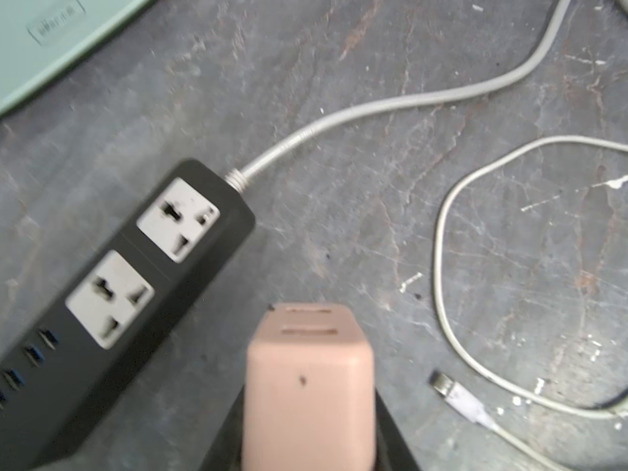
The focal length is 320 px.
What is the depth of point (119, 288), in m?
0.165
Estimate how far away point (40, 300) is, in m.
0.200
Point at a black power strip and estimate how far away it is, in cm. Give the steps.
Location: (51, 387)
Edge pixels: (67, 286), (148, 359)
Span in the image = √((148 - 67)² + (359 - 286)²) = 109 px
Real span ≈ 5.5 cm
Depth = focal length · real span / span in the image = 320 · 5.5 / 109 = 16.1 cm
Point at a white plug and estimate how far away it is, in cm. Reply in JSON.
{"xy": [112, 295], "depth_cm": 16.4}
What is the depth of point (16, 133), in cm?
25.0
